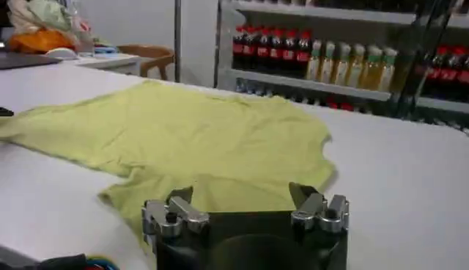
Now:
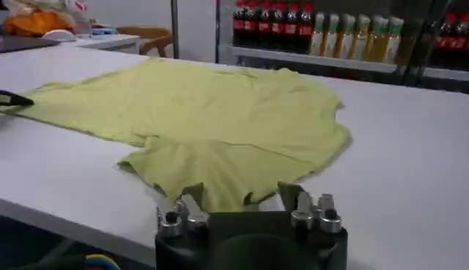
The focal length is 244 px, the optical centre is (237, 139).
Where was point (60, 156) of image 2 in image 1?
[41, 186]
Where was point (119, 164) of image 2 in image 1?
[98, 196]
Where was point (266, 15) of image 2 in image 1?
[265, 41]
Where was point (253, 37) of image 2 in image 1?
[252, 61]
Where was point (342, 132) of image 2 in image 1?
[328, 167]
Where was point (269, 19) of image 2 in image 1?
[267, 44]
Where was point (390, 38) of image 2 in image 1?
[385, 68]
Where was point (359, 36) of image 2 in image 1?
[354, 64]
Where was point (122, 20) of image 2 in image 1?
[126, 38]
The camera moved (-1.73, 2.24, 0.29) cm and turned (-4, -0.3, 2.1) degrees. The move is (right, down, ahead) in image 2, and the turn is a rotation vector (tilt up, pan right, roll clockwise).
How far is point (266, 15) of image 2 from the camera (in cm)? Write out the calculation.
Same point in image 1: (265, 41)
Lens distortion: small
With the camera's turn undone = (265, 41) rotated by (4, 0.3, -2.1) degrees = (263, 20)
Shift in y = 20 - 15 = 5 px, too small to triangulate
Depth ≈ 129.9 cm
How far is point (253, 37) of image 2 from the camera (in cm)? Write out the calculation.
Same point in image 1: (252, 61)
Lens distortion: small
With the camera's turn undone = (252, 61) rotated by (4, 0.3, -2.1) degrees = (250, 41)
Shift in y = 41 - 37 = 4 px, too small to triangulate
Depth ≈ 138.2 cm
